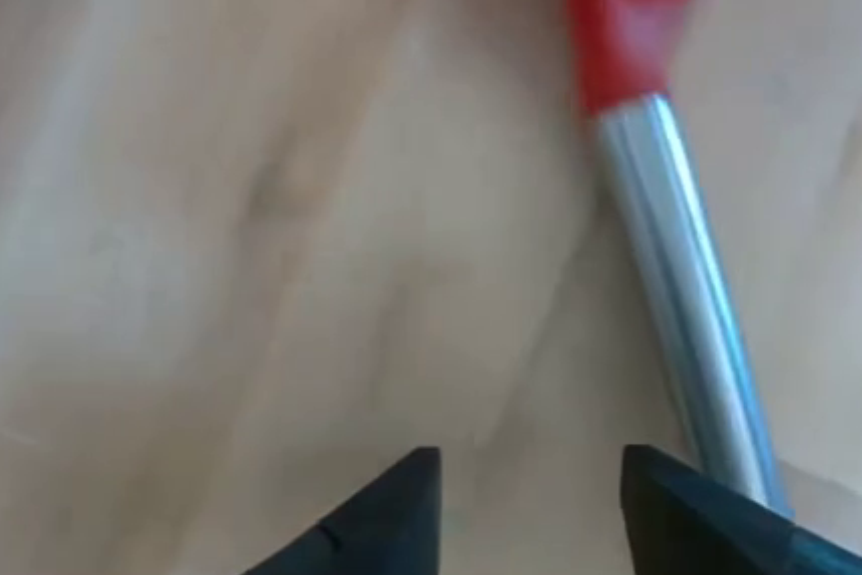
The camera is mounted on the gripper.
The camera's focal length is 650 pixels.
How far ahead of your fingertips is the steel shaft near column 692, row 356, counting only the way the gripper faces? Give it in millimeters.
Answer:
14 millimeters.
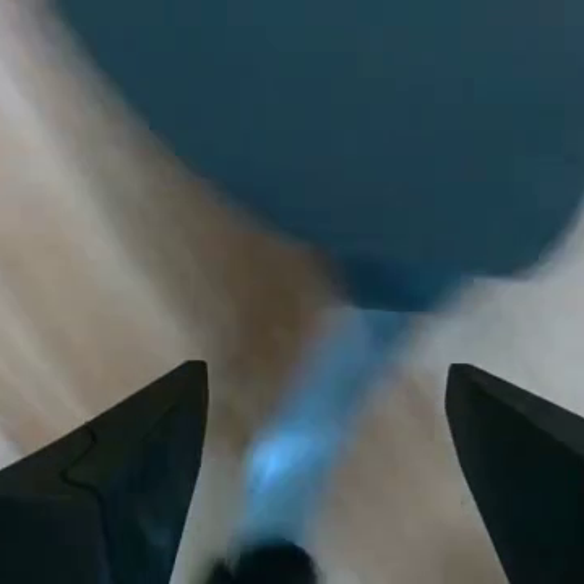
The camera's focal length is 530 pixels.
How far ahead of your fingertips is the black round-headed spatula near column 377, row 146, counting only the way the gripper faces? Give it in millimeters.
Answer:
17 millimeters.
